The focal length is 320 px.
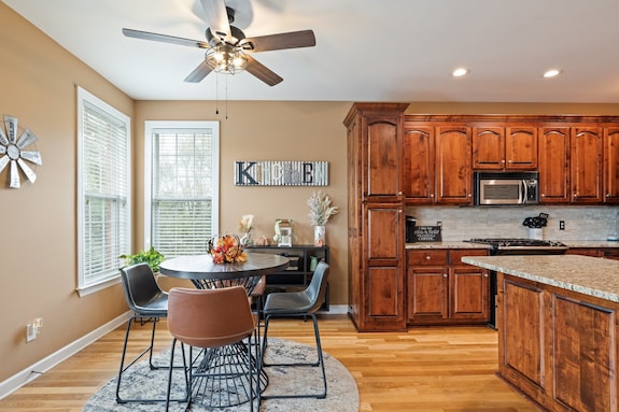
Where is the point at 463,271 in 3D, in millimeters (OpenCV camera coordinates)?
(1715, 736, 3645)

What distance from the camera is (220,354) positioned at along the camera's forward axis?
2.41 meters

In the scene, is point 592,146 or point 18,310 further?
point 592,146

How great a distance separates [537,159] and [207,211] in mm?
4106

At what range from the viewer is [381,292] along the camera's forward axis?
3532mm

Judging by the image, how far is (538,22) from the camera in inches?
101

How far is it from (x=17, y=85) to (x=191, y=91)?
5.71ft

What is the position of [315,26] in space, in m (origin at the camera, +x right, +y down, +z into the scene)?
(0.05, -1.40, 2.57)

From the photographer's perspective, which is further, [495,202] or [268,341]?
[495,202]

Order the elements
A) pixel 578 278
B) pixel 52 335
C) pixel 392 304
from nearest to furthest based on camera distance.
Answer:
pixel 578 278 < pixel 52 335 < pixel 392 304

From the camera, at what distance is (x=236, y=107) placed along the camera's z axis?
13.7ft

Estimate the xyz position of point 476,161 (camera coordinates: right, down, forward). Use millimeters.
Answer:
(1995, -525, 3953)

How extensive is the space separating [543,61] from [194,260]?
145 inches

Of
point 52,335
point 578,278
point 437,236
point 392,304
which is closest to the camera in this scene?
point 578,278

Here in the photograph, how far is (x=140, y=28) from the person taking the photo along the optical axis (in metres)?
2.58

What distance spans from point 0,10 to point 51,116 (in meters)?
0.75

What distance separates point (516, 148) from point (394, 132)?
5.28 ft

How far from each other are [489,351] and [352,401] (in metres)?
1.65

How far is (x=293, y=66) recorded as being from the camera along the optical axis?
10.6 ft

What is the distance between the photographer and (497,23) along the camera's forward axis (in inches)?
101

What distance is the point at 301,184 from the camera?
412 centimetres

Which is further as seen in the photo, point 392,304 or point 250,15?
point 392,304

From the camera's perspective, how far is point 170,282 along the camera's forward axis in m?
4.08
